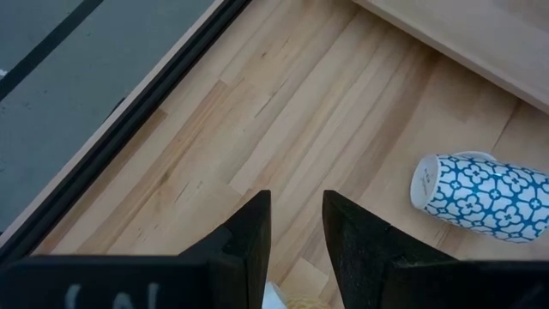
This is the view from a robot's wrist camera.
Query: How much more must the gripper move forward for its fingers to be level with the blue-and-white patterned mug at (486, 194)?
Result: Around 146 mm
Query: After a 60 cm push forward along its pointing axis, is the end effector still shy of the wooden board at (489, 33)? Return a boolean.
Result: False
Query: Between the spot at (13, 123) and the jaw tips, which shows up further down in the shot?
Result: The jaw tips
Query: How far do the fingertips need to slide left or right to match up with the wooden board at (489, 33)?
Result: 258 mm to the right
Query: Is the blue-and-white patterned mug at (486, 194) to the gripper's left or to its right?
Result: Right
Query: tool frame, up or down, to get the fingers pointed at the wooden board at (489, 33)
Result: Up
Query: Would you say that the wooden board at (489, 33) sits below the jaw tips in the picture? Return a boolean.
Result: False
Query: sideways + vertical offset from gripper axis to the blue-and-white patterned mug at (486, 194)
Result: 196 mm to the right and 71 mm down
